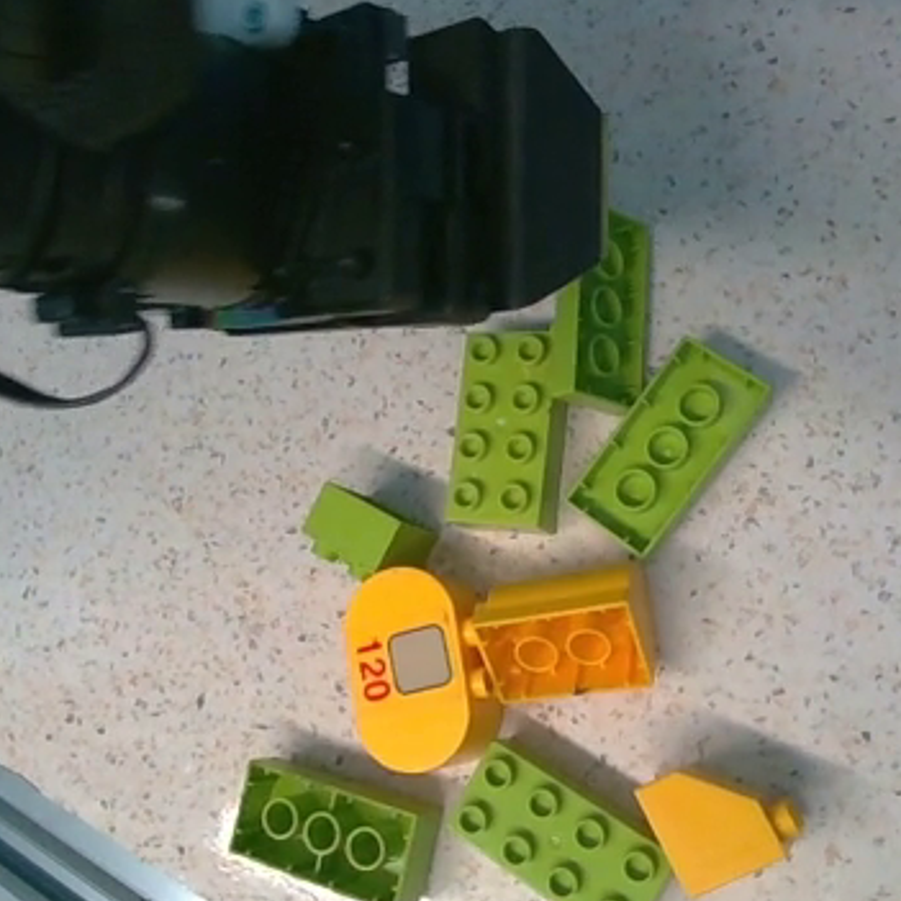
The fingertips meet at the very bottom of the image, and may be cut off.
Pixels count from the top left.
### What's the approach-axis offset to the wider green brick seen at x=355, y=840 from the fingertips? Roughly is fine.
17 centimeters.

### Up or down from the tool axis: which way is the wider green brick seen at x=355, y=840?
Down.

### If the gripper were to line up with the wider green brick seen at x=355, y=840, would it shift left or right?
Left.

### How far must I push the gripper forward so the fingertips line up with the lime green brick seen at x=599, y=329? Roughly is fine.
24 centimeters.

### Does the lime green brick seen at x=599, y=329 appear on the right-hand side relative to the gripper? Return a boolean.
True

